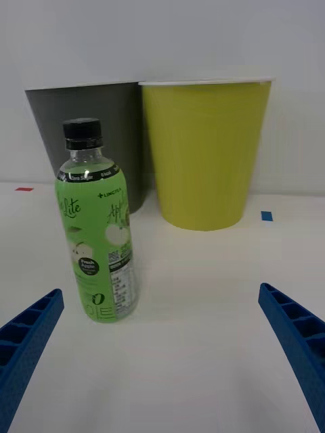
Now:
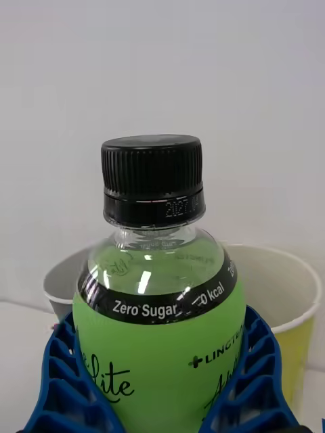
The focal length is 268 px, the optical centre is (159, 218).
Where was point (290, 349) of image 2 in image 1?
[252, 106]
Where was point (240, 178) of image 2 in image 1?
[210, 6]
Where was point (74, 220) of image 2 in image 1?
[39, 64]
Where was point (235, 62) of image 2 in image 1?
out of view
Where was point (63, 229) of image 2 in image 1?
[26, 75]
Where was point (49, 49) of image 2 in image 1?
out of view
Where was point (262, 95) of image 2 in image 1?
out of view
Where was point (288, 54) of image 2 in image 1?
out of view
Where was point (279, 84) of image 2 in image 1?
out of view
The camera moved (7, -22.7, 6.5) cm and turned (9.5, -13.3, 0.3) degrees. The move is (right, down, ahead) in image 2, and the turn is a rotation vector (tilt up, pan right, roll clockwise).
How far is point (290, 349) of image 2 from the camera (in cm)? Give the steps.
Same point in image 1: (252, 106)
Lens distortion: small
Corrected for the turn = (252, 106) rotated by (-9.5, 13.3, -0.3) degrees = (321, 145)
Shift in y = 145 - 349 = -204 px
Pixels from centre = 145 - 218 = -73 px
Depth = (focal length * move down - pixels from centre * move ahead) / shift = (268 * (-22.7) - (-73) * 6.5) / (-204) = (-6083.6 - (-474.5)) / (-204) = -5609.1 / (-204) = 27.5 cm
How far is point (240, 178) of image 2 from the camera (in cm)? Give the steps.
Same point in image 1: (210, 6)
Lens distortion: too large to triangulate
Estimated depth ≈ 40.6 cm
